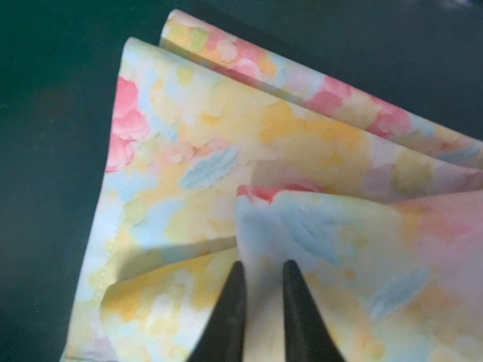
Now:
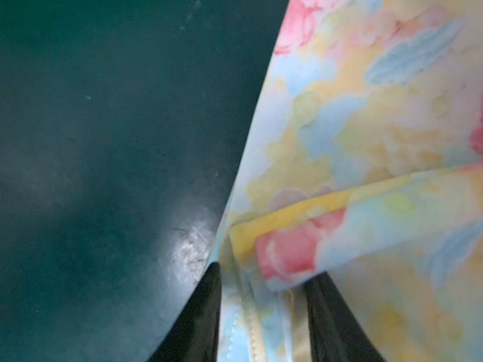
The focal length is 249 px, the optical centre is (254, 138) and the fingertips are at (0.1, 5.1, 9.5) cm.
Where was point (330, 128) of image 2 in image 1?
[158, 224]
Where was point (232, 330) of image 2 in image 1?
out of view
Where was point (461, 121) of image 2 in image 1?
[261, 211]
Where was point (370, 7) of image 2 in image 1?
[171, 138]
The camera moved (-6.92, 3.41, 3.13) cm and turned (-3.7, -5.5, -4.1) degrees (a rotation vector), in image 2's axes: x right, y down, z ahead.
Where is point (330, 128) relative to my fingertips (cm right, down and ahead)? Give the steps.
In image 1: (158, 224)
Lens distortion: small
With the camera's turn undone = (158, 224) rotated by (3.7, 5.5, 4.1) degrees = (181, 198)
Disparity in x = 181 - 330 = -149 px
Pixels from centre = 181 - 254 = -73 px
Depth = (focal length × move right - pixels from centre × move ahead) / disparity = (249 × (-6.92) - (-73) × 3.13) / (-149) = (-1723.08 - (-228.49)) / (-149) = -1494.59 / (-149) = 10.0 cm
Right of the camera = (x - centre x) × depth / focal length = (330 - 254) × 10.0 / 249 = 3.1 cm
Down from the camera = (y - centre y) × depth / focal length = (128 - 138) × 10.0 / 249 = -0.4 cm
From the fingertips = (right, down, depth) - fingertips = (3.1, -0.4, 10.0) - (0.1, 5.1, 9.5) = (3.0, -5.5, 0.5) cm
If I closed now, would that point be between the fingertips? no
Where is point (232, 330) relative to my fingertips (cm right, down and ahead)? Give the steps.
In image 1: out of view, so can't triangulate
Depth ≈ 9.5 cm
Right of the camera ≈ -0.8 cm
Down from the camera ≈ 6.8 cm
From the fingertips = (right, down, depth) - fingertips = (-0.8, 6.8, 9.5) - (0.1, 5.1, 9.5) = (-0.9, 1.7, 0.0) cm
If I closed now, would that point be between the fingertips? maybe
